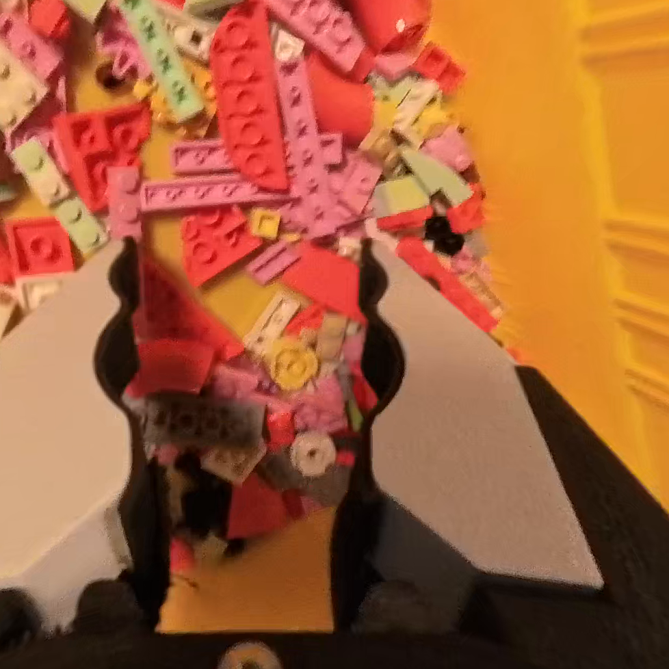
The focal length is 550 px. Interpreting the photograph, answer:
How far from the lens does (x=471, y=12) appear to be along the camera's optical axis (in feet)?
0.498

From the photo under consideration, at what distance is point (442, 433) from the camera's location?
0.085 meters

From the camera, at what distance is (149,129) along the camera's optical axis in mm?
145

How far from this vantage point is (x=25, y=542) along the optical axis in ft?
0.203

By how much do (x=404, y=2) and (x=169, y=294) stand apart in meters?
0.103

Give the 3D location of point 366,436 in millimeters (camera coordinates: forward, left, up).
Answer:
(83, -4, -15)

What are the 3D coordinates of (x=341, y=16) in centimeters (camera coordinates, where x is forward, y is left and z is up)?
(14.4, -0.1, 8.6)

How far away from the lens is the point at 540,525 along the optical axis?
0.074 meters

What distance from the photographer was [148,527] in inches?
6.98

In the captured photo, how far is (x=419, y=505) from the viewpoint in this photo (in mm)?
74

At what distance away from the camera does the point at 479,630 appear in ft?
0.228

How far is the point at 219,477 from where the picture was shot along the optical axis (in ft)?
0.621

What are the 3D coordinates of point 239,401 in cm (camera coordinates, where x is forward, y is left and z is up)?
(17.5, 3.2, -2.1)
